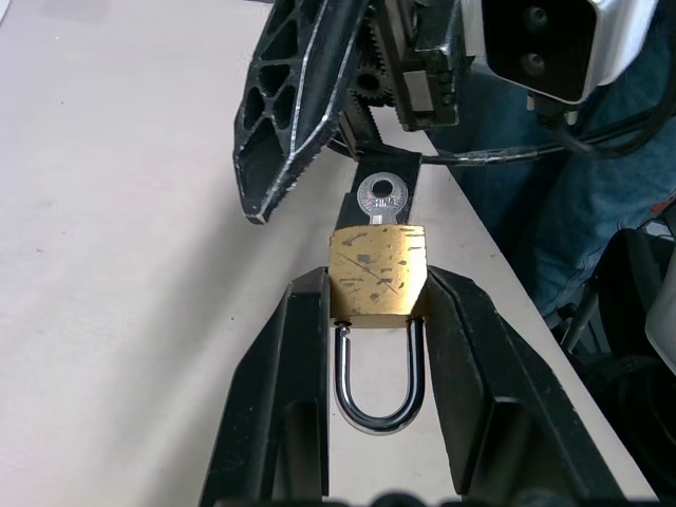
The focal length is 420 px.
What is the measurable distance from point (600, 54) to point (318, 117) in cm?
9.0

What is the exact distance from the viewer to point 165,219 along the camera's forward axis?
0.754 feet

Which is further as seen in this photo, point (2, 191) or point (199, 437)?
point (2, 191)

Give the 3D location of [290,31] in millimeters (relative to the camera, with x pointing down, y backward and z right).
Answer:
(-49, -91, -10)

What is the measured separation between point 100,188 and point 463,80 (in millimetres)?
205

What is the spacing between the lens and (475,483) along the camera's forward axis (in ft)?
0.22

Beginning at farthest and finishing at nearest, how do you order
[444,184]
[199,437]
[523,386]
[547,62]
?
[444,184] → [199,437] → [547,62] → [523,386]

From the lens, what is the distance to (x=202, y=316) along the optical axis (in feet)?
0.64

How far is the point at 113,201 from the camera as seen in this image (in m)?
0.23

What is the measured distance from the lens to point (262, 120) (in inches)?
3.46

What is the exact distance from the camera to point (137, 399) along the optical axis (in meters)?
0.17

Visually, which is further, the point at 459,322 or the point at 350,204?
the point at 350,204

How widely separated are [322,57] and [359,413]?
7.5 centimetres

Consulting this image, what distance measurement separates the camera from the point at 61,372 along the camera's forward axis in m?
0.17

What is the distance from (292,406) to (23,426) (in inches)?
5.93

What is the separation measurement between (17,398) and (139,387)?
0.04m

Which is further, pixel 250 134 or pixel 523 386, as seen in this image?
pixel 250 134

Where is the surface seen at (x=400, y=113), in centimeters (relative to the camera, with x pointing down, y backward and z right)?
(-4.6, -13.6, 2.1)

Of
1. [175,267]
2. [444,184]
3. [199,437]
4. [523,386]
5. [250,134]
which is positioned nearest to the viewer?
[523,386]

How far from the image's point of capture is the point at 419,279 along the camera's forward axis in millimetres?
92

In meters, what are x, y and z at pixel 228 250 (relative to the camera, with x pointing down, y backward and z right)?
(-0.002, -0.223, -0.058)

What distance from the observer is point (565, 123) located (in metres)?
0.15

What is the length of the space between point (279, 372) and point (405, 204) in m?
0.07
